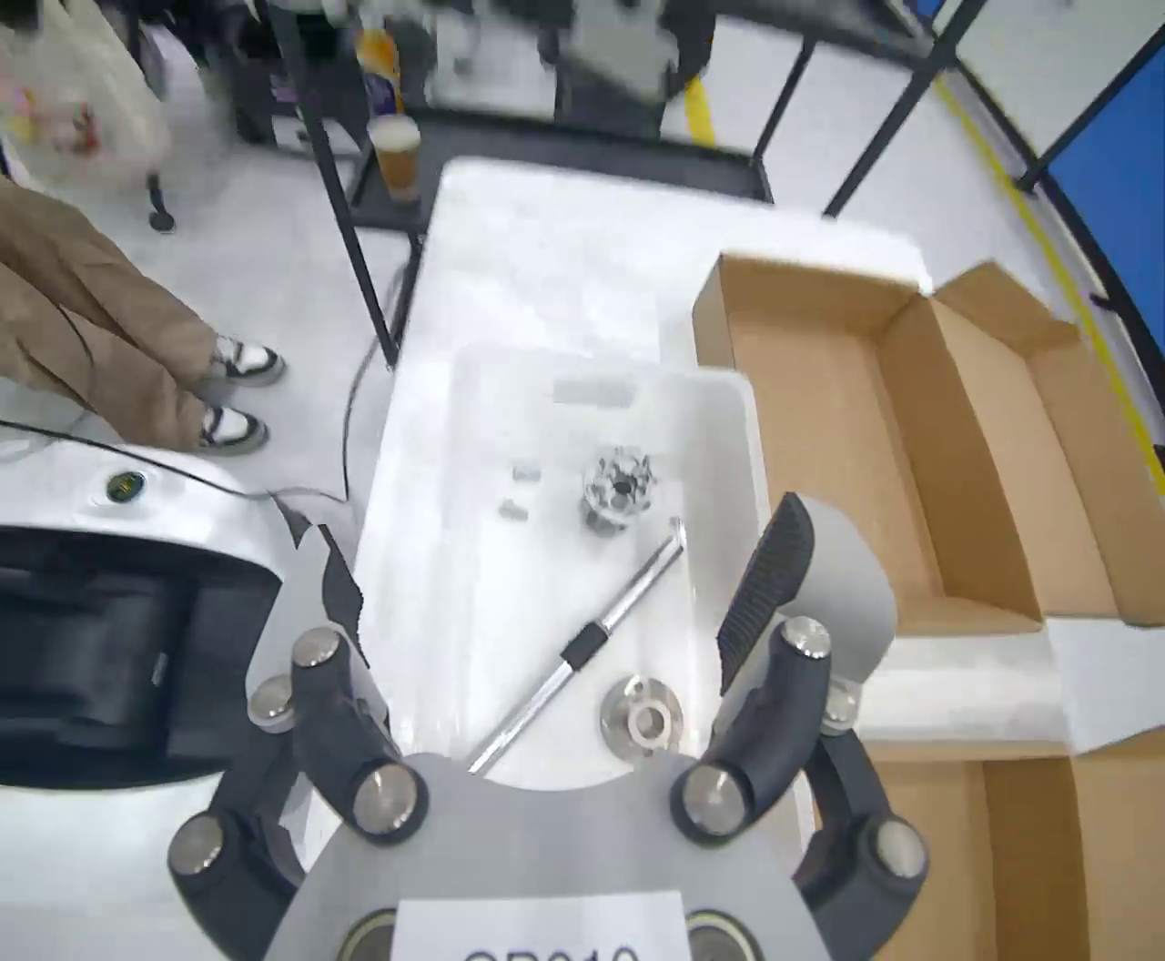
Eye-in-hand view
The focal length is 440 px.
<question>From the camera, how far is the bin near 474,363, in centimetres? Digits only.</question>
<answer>30.8</answer>
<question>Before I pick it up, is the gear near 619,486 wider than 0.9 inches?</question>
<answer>yes</answer>
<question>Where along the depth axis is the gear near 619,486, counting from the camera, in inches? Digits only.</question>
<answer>12.0</answer>
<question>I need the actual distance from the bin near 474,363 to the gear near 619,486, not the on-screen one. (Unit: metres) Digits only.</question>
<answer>0.132</answer>
